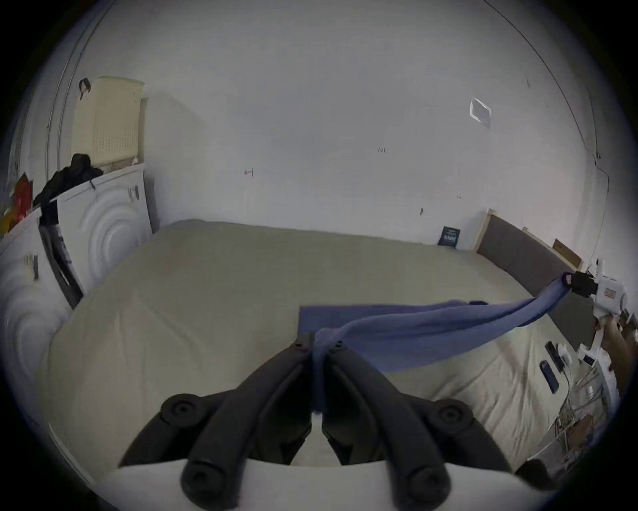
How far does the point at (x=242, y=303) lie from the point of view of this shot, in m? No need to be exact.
0.45 m.
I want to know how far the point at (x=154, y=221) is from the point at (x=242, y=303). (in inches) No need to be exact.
40 in.
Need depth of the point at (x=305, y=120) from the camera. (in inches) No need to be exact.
29 in.
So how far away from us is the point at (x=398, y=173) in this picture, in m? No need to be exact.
0.88 m.
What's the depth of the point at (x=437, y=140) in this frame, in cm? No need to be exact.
79 cm.
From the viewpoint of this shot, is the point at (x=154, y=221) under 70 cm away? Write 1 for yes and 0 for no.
0
